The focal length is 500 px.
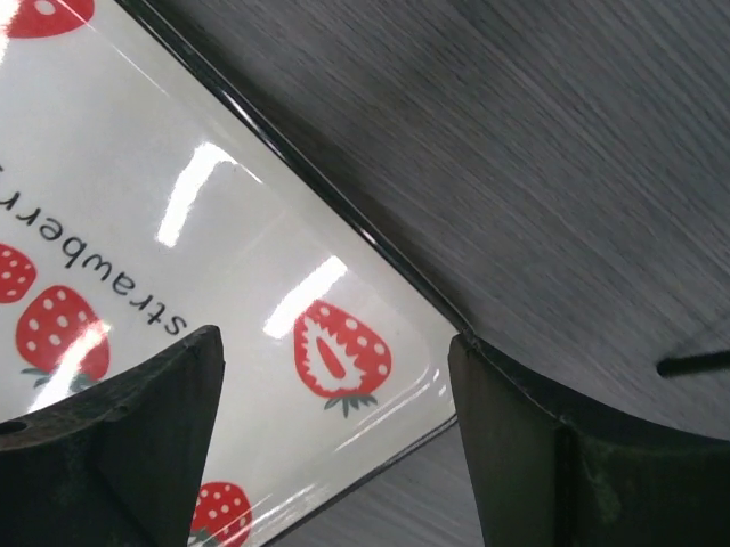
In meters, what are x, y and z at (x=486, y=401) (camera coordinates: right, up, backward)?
(0.027, -0.029, -0.112)

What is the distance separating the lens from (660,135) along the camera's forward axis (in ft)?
0.649

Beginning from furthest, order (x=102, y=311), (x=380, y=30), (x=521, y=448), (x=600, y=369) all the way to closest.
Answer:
(x=600, y=369), (x=102, y=311), (x=380, y=30), (x=521, y=448)

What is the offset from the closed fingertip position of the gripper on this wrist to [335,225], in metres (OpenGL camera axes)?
(-0.003, 0.040, -0.055)

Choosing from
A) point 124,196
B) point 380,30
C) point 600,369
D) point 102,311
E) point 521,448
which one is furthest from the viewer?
point 600,369

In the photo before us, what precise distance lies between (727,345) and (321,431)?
0.672 feet

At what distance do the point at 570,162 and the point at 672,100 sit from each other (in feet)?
0.136

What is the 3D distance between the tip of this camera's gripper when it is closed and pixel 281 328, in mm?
88

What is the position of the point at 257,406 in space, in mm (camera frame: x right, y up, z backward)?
(-56, -69, -252)

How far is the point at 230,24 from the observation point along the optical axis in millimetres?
177

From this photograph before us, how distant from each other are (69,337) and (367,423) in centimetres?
15.5

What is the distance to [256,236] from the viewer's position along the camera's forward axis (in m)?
0.210

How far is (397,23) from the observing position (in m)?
0.178

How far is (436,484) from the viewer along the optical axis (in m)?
0.283

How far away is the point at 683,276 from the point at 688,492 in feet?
0.682

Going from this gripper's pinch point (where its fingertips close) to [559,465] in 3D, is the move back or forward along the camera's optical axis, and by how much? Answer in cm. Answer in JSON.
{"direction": "back", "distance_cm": 7.3}

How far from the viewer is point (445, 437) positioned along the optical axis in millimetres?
267

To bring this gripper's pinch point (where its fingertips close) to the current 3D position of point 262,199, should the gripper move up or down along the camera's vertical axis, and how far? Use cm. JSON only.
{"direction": "up", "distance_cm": 5.0}

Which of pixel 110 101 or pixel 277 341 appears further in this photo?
pixel 277 341

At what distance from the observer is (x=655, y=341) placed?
24.1 centimetres

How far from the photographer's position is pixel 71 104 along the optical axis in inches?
7.26

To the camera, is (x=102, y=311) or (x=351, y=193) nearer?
(x=351, y=193)

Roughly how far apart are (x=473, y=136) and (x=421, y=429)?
0.465 feet

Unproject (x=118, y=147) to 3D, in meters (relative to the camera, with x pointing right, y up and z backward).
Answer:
(-0.099, 0.050, -0.192)

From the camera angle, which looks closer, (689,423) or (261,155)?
(261,155)

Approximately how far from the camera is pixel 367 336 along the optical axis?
0.766 feet

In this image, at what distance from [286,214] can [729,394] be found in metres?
0.241
